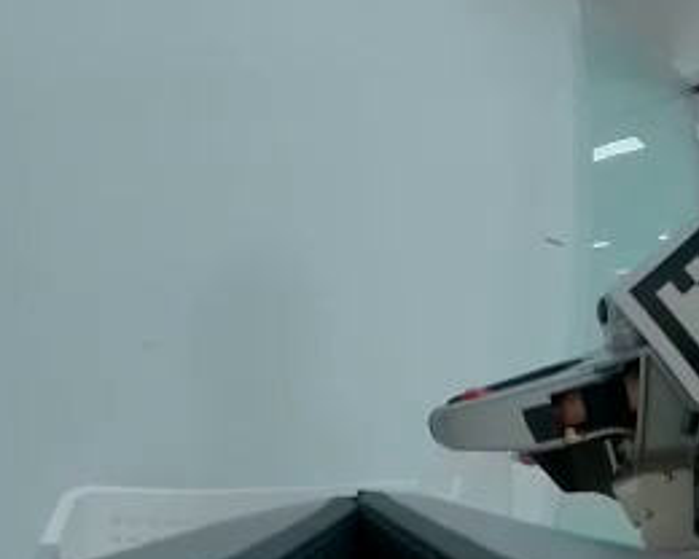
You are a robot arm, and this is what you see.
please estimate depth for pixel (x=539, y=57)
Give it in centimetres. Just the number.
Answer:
126.9
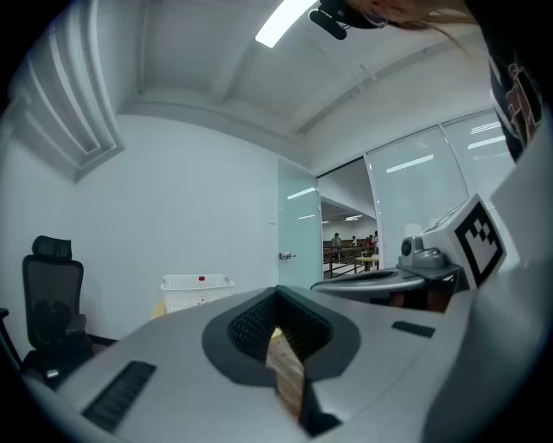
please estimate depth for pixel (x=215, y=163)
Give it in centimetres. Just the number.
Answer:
148.8
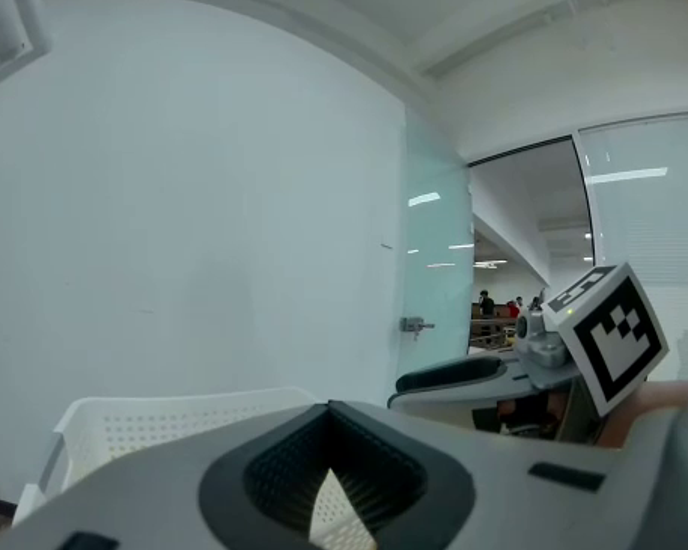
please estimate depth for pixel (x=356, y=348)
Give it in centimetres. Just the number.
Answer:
117.1
